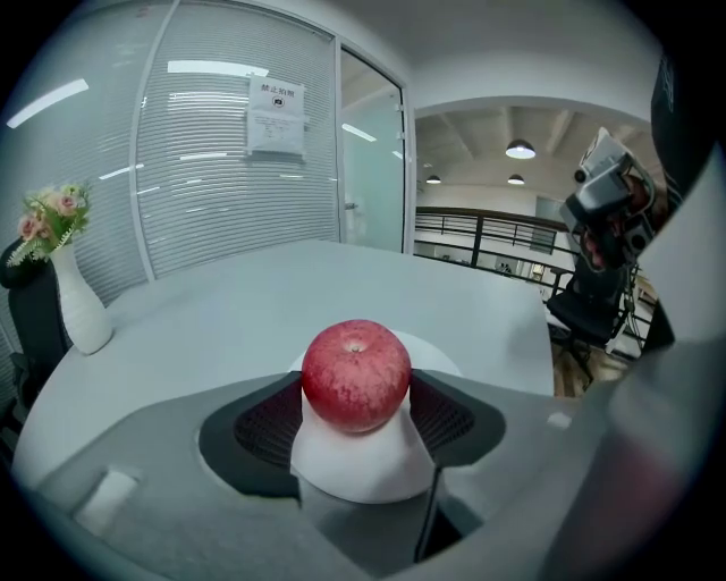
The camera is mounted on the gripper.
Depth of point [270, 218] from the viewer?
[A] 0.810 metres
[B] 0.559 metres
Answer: A
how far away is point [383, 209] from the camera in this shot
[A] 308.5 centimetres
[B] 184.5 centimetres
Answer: B
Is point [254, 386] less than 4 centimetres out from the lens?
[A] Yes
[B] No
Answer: B
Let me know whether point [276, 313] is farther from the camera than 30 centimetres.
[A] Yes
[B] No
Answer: B
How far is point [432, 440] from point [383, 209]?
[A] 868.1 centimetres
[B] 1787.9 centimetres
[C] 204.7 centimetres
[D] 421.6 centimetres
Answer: C
